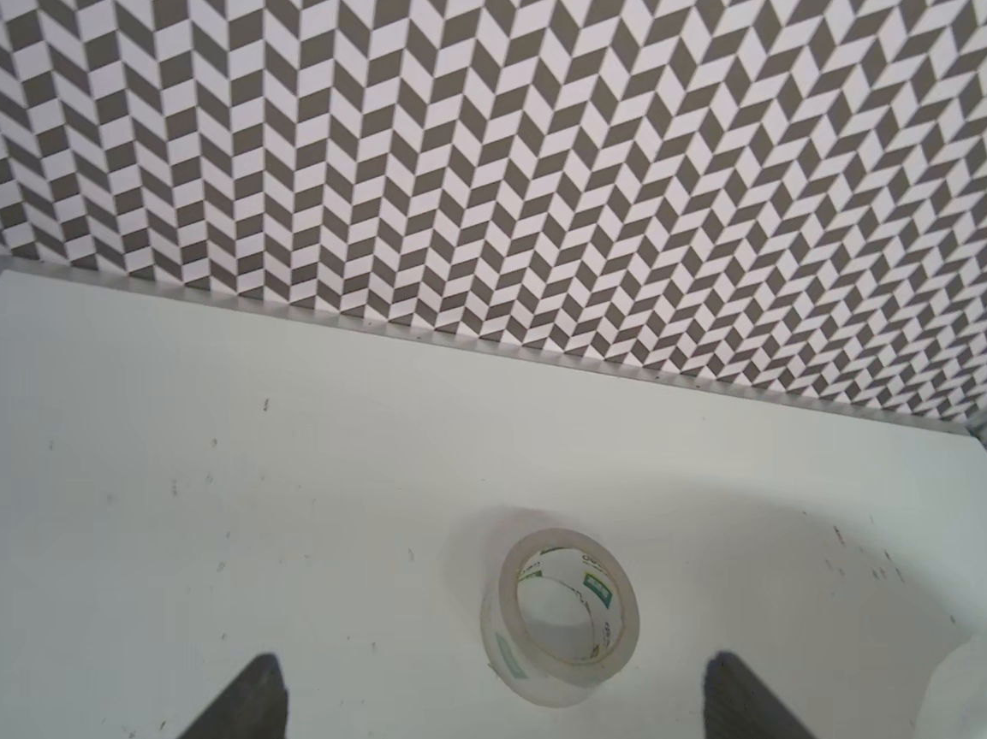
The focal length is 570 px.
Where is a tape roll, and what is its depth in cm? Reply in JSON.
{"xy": [561, 608], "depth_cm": 43.6}
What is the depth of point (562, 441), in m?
0.556
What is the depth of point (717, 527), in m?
0.540
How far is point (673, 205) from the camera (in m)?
0.520
